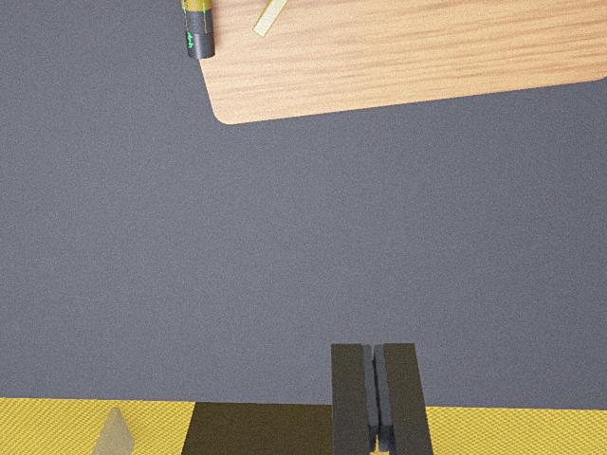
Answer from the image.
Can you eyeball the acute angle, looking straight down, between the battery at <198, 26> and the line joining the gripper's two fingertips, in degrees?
87

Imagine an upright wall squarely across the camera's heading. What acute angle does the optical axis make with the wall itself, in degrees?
36

